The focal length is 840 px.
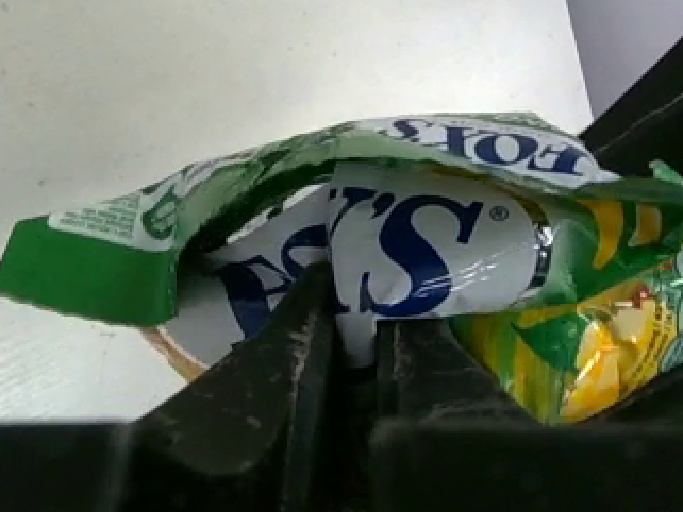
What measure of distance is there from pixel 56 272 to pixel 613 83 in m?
0.745

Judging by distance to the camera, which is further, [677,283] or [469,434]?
[677,283]

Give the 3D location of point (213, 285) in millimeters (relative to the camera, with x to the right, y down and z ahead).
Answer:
(-20, 5, 138)

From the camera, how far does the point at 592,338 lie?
13.7 centimetres

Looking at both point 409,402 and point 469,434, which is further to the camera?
point 409,402

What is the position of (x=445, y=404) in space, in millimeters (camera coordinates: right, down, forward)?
(11, 15, 85)

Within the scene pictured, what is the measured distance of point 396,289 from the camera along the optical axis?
121mm

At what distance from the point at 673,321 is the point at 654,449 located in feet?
0.402

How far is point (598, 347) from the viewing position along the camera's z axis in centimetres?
13.8

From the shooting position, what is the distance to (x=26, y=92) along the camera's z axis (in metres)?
0.330

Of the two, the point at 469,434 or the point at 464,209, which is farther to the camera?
the point at 464,209

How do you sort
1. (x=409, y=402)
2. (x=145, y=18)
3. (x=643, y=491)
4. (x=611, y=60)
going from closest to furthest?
(x=643, y=491), (x=409, y=402), (x=145, y=18), (x=611, y=60)

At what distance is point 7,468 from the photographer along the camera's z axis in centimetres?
3.5

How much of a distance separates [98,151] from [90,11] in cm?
6.0

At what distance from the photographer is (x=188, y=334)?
0.454 feet

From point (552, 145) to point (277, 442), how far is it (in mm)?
77

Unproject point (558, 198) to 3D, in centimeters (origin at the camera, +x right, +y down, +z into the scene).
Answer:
(3.4, -0.9, 12.8)

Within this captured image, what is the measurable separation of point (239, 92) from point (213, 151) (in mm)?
36

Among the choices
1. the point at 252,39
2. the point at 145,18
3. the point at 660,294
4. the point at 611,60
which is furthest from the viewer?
the point at 611,60

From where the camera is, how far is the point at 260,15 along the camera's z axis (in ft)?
1.416

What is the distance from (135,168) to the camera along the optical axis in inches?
14.49

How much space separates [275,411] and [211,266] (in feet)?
0.185

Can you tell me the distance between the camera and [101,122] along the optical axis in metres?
0.355
